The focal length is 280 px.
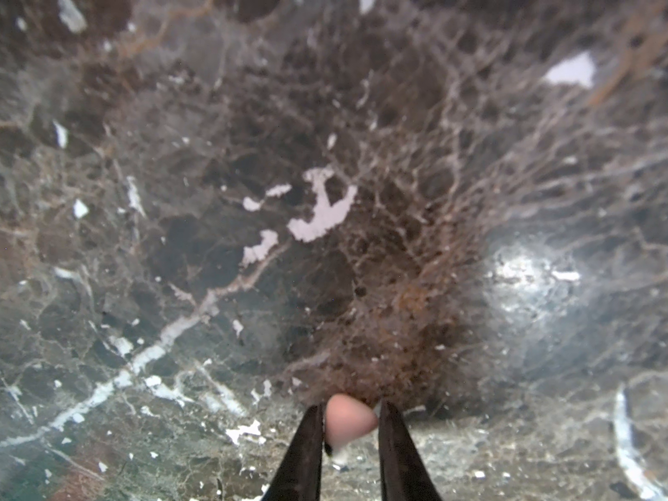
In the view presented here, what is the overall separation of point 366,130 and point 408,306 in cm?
4.4

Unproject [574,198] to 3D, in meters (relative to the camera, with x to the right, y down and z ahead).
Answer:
(0.052, -0.010, 0.058)

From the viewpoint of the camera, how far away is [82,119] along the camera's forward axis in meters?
0.081

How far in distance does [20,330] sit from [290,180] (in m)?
0.143

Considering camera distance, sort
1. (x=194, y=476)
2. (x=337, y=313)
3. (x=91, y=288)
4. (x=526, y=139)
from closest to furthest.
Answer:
1. (x=526, y=139)
2. (x=337, y=313)
3. (x=91, y=288)
4. (x=194, y=476)

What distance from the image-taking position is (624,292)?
0.061 m

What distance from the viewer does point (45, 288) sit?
0.112 meters

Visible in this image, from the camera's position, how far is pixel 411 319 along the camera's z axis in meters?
0.078

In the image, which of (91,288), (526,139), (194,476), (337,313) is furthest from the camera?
(194,476)

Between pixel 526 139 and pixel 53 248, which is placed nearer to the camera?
pixel 526 139

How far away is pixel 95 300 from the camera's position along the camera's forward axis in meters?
0.108

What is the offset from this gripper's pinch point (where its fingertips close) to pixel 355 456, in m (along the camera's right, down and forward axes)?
(0.004, 0.020, 0.011)

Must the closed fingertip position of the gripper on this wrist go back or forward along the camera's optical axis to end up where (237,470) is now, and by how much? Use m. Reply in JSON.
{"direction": "forward", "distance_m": 0.034}

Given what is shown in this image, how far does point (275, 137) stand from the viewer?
70 millimetres

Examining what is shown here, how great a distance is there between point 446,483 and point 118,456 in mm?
162

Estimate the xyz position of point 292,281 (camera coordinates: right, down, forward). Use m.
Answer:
(-0.012, 0.009, 0.083)

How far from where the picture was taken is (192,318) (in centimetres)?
9.9

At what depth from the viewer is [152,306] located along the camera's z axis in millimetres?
101

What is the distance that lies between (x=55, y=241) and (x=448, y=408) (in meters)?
0.142

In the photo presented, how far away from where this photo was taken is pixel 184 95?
0.236 ft

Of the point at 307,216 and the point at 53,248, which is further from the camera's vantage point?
the point at 53,248

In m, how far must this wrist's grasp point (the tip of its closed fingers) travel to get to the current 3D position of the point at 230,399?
0.047

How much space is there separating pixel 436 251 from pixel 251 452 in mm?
113

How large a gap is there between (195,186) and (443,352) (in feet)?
0.271

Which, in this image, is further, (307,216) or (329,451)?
(329,451)

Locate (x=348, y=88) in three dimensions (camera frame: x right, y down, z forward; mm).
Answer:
(3, -33, 62)

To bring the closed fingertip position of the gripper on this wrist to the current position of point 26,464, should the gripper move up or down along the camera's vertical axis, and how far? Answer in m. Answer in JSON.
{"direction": "down", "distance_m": 0.070}
